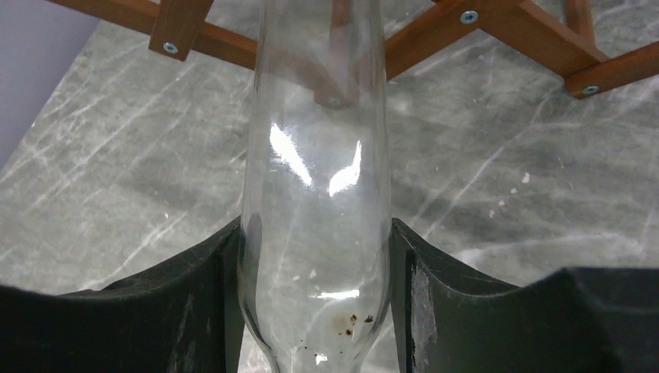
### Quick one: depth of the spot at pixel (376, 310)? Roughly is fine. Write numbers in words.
One hundred fourteen millimetres

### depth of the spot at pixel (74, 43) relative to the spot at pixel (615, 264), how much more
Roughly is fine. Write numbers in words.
One hundred forty-eight millimetres

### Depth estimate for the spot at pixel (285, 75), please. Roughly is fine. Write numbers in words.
One hundred twenty-seven millimetres

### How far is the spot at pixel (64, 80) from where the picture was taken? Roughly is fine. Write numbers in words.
Three hundred twenty-two millimetres

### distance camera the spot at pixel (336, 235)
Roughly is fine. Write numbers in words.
One hundred fifteen millimetres

